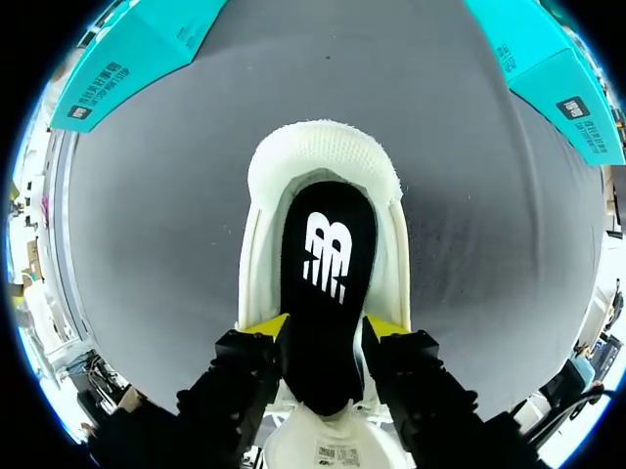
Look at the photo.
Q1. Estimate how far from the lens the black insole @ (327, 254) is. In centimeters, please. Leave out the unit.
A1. 12.6

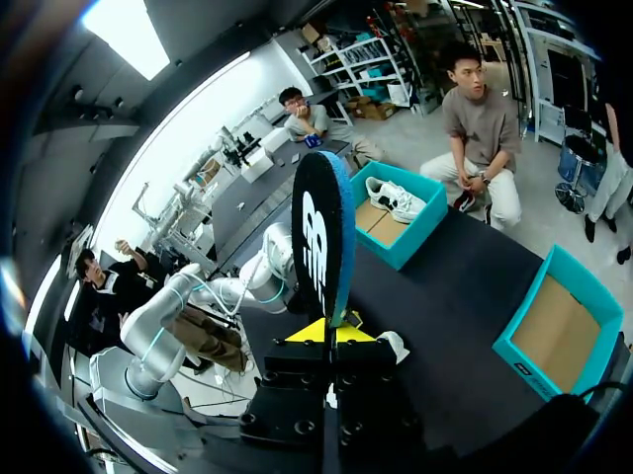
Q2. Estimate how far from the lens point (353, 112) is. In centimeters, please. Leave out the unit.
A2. 343.3

